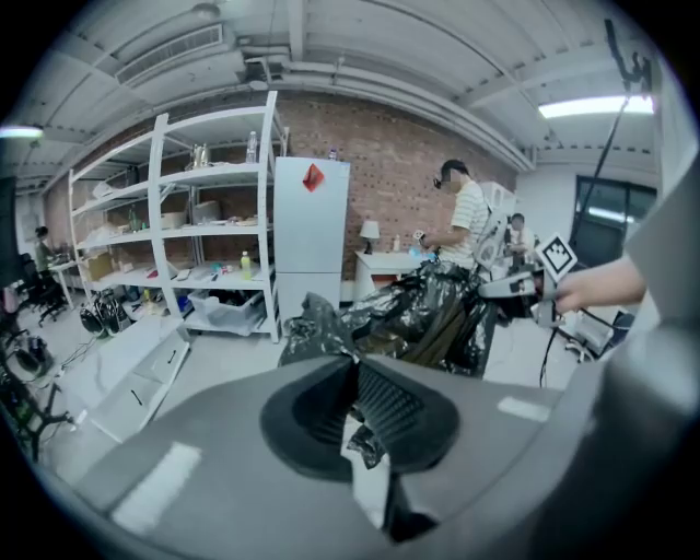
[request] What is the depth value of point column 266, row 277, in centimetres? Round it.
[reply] The distance from the camera to point column 266, row 277 is 117 cm.
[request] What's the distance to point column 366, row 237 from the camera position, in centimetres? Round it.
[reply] Point column 366, row 237 lies at roughly 178 cm from the camera.
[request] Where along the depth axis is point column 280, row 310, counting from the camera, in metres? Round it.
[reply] Along the camera's viewing axis, point column 280, row 310 is 1.35 m out.
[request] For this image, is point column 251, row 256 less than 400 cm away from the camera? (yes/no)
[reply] Yes.
